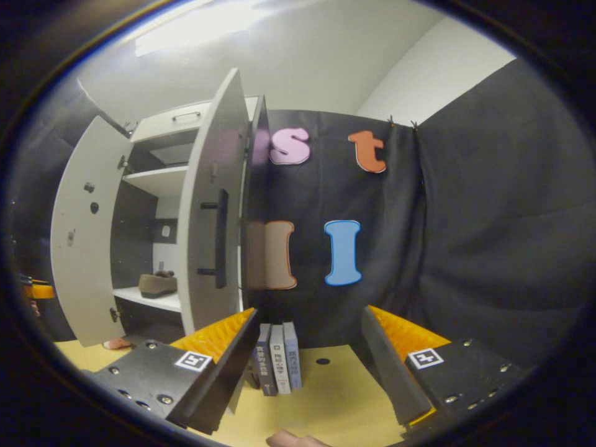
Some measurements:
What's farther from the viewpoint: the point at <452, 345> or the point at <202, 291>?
The point at <202, 291>.

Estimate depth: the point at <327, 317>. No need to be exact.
About 781 mm.

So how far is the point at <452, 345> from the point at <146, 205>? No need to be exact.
About 960 mm.

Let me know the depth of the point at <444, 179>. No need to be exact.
About 709 mm.

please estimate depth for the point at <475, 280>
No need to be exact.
About 492 mm.

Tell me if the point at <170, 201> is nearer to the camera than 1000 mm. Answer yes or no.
Yes.

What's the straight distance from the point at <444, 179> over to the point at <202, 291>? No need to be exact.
About 986 mm.

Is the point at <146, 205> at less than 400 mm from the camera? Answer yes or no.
No.

